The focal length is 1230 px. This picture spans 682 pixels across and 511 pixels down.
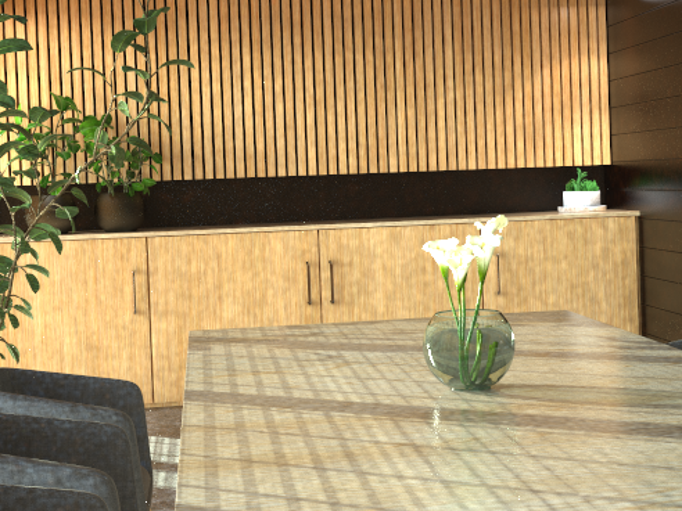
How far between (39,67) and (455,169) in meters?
3.33

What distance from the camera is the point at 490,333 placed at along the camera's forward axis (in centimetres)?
379

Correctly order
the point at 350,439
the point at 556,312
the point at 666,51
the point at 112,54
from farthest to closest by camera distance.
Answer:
the point at 112,54
the point at 666,51
the point at 556,312
the point at 350,439

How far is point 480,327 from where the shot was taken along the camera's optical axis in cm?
379

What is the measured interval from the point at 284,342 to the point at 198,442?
1918mm

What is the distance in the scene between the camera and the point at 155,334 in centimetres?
896

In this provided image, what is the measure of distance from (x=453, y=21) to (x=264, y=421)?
6671 millimetres

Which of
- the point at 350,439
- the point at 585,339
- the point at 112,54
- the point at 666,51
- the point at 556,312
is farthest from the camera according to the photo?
the point at 112,54

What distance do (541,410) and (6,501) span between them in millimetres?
1460

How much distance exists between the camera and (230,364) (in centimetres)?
464

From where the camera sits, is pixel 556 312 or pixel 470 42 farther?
pixel 470 42

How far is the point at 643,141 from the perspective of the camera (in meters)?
9.13

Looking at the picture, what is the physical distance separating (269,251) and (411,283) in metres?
1.08

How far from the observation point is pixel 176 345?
29.5 ft

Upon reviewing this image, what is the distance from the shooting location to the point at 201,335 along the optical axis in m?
5.56

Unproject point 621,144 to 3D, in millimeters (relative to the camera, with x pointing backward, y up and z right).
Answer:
(-9629, 879, 2227)

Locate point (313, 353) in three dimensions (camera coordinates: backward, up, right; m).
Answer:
(-4.84, -0.38, -0.10)

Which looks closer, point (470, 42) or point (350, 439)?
point (350, 439)

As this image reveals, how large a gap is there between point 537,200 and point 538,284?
1046mm

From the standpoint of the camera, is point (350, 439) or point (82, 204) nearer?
point (350, 439)

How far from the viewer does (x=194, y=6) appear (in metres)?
9.45

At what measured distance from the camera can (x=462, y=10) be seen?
9718mm

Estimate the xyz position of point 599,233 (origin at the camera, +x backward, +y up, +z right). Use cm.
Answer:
(-929, 17, 197)
